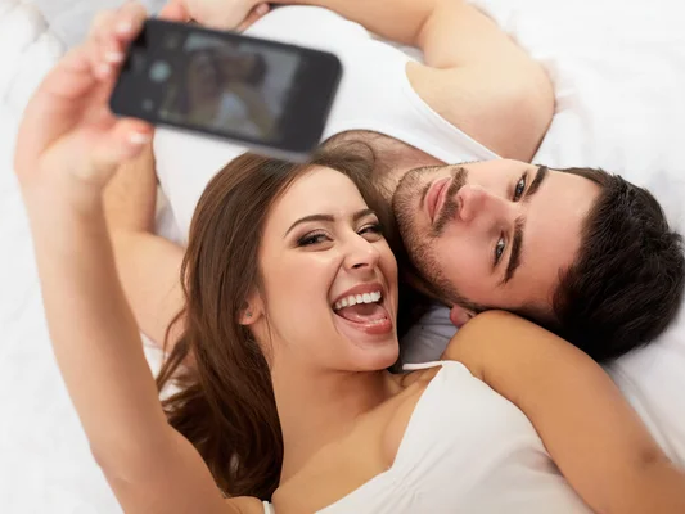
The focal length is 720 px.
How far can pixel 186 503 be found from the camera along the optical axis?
0.71 metres

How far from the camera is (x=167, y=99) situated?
1.85ft

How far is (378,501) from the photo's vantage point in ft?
2.64

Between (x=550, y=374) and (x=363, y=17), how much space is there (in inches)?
30.5

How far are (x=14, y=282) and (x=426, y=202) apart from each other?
0.67m

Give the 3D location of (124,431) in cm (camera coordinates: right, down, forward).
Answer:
(-19, 15, 63)

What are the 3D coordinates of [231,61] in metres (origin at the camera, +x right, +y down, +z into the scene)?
(-0.09, -0.16, 0.58)

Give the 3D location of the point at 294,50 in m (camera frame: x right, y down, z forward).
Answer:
(-0.04, -0.17, 0.58)

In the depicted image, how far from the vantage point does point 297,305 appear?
0.89 meters

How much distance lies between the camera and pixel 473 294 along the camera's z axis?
99cm

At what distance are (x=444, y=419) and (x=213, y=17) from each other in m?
0.86

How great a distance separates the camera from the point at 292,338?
92cm

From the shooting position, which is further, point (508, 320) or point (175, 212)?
point (175, 212)

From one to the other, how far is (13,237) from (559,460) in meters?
0.92

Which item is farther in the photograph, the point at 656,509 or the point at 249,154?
the point at 249,154

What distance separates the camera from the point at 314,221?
90cm

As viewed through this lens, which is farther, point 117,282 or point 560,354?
point 560,354

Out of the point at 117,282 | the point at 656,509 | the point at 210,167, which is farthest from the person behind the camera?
the point at 210,167

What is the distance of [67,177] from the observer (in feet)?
1.78

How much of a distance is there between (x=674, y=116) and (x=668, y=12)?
9.6 inches

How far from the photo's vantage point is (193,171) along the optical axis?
46.6 inches

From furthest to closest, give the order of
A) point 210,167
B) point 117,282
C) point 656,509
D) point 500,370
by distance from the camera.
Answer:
1. point 210,167
2. point 500,370
3. point 656,509
4. point 117,282

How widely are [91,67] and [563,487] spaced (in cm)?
66
